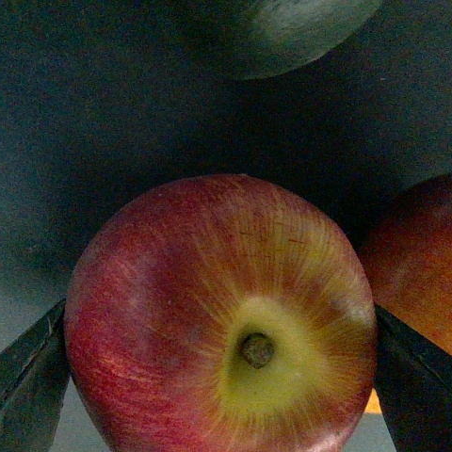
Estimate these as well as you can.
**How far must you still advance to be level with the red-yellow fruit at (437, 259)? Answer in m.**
0.021

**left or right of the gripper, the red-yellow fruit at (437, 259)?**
right

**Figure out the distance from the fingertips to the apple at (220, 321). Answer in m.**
0.027

